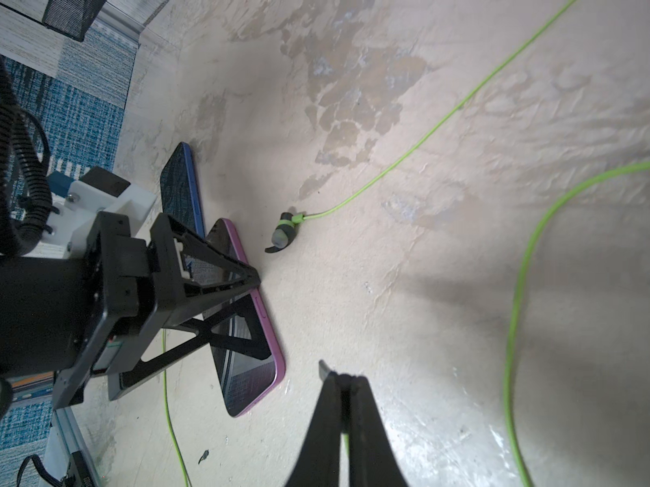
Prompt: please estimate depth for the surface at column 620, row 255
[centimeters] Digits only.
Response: 9.5

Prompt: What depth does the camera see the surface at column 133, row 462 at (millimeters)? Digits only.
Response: 340

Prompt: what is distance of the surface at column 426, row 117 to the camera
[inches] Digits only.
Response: 6.0

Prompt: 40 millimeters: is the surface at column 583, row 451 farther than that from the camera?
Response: yes

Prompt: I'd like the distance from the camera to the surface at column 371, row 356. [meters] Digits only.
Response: 0.156

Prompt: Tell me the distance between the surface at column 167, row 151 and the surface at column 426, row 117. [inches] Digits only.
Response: 15.0

